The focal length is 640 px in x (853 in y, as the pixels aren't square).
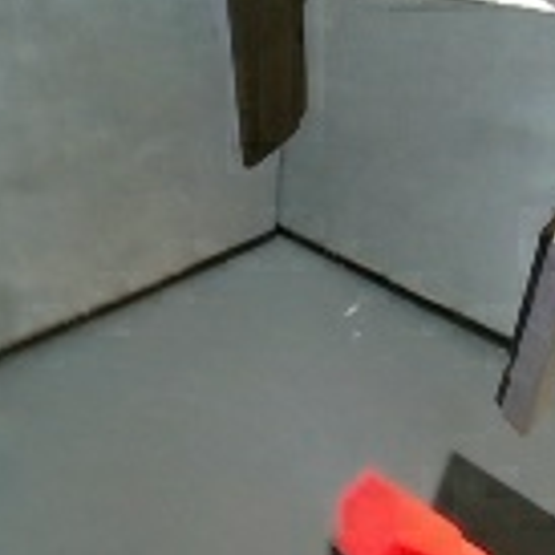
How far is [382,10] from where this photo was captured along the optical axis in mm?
581

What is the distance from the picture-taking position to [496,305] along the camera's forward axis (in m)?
0.428

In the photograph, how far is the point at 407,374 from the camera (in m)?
0.397

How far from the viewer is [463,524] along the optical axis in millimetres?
264

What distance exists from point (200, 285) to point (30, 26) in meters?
0.180

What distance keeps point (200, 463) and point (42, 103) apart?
24.7 centimetres

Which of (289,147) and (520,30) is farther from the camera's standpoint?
(289,147)

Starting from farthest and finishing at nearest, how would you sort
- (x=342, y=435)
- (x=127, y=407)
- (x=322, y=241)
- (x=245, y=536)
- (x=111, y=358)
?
(x=322, y=241)
(x=111, y=358)
(x=127, y=407)
(x=342, y=435)
(x=245, y=536)

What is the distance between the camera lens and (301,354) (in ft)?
1.369

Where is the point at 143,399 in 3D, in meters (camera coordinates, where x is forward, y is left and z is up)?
(0.381, 0.078, -0.054)

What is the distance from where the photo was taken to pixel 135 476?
0.330 meters

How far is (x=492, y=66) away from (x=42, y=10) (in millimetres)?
337

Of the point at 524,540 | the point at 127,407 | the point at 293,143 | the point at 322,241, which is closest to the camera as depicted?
the point at 524,540

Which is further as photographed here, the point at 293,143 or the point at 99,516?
the point at 293,143

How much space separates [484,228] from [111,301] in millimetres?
268

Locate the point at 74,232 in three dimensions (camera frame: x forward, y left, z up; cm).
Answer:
(46.0, 13.9, 2.2)

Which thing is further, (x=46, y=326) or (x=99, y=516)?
(x=46, y=326)

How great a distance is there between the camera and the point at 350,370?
0.400m

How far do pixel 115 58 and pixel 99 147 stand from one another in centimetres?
6.2

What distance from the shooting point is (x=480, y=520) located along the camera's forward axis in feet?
0.851

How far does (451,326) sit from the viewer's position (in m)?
0.442

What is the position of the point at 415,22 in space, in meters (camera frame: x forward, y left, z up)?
(0.555, -0.119, 0.164)

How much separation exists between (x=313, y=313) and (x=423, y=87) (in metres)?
0.179
